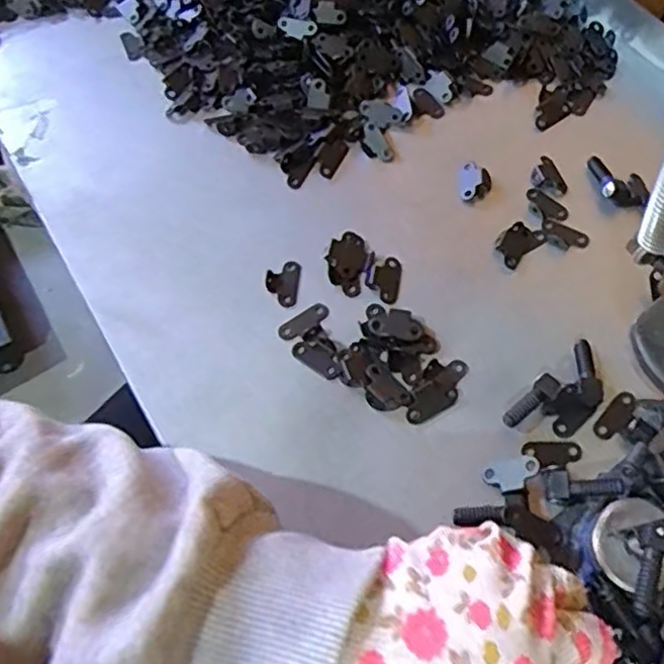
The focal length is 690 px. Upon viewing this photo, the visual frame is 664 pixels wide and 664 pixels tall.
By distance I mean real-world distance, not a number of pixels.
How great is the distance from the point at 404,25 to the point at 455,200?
0.145 metres

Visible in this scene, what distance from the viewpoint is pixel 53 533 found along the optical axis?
264 mm

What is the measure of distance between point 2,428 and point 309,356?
145mm

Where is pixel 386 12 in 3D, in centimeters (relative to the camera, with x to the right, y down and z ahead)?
(3.8, -22.3, 46.5)

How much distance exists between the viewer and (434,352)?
1.194 feet

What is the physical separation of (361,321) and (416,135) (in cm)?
14.1

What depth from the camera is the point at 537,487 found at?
1.056ft

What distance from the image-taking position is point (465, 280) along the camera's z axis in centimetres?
38.3

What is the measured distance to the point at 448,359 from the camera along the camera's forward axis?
0.362m

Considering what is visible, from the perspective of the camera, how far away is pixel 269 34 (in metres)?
0.470

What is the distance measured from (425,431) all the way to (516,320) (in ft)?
0.259

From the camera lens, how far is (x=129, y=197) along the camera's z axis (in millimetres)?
445

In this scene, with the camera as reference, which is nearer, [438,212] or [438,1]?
[438,212]

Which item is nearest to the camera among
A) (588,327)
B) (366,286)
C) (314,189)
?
(588,327)

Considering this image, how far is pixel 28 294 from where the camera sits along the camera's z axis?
141.3 centimetres

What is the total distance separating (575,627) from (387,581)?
2.67 inches

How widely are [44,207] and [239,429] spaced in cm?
20.0

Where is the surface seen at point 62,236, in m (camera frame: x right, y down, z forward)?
(-0.158, -0.058, 0.435)

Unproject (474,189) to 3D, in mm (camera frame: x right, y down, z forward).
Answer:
(87, -87, 405)

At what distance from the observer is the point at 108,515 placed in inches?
10.22

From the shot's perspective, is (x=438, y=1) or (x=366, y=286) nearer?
(x=366, y=286)

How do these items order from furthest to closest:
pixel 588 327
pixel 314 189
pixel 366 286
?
1. pixel 314 189
2. pixel 366 286
3. pixel 588 327

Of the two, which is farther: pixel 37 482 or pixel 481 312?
pixel 481 312
